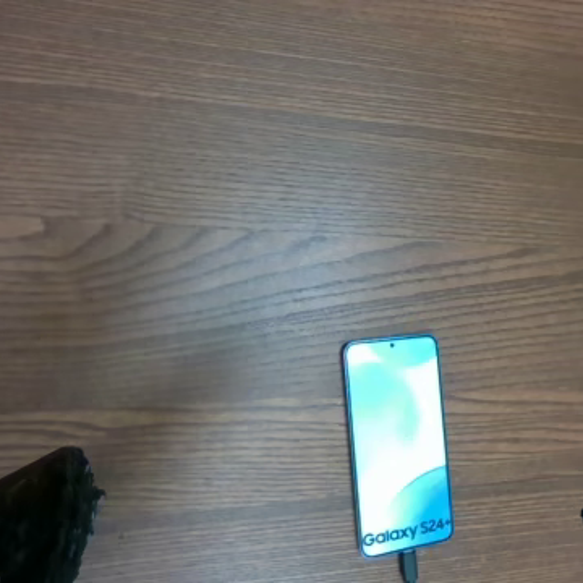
Query: For alignment with the phone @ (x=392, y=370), would you move the gripper left or right?
Result: Right
Query: What's the depth to the phone? Roughly is fine. Don't use digits.
Result: Three hundred ninety-six millimetres
